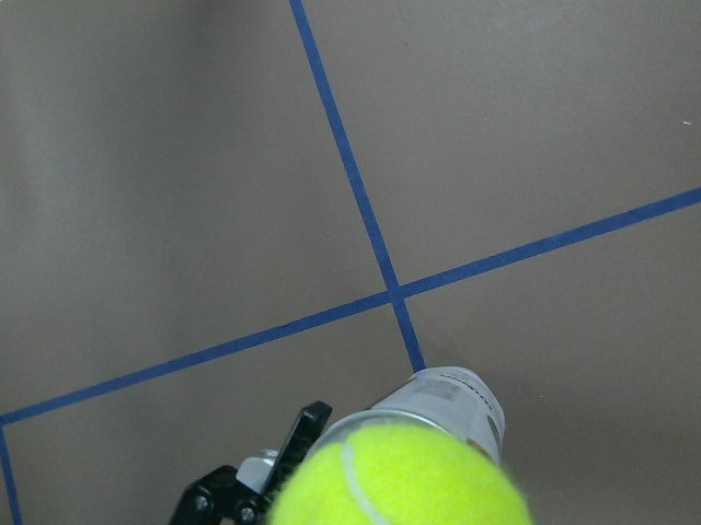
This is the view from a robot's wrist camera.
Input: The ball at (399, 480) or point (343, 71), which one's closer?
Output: The ball at (399, 480).
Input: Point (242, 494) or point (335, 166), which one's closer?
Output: Point (242, 494).
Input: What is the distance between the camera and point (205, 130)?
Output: 44.3 cm.
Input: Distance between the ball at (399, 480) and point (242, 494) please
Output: 8.0 cm.
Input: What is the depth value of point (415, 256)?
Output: 39.5 cm.
